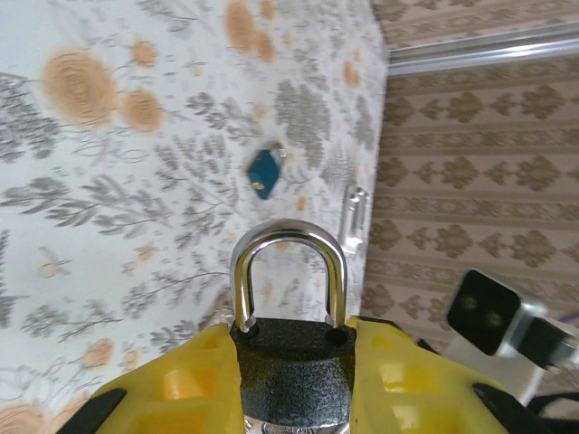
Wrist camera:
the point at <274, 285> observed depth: 40.9 cm.
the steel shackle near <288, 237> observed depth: 7.7 cm.
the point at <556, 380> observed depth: 54.8 cm.
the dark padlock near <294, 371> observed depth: 7.3 cm.
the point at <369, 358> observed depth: 7.3 cm.
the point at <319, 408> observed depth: 7.6 cm.
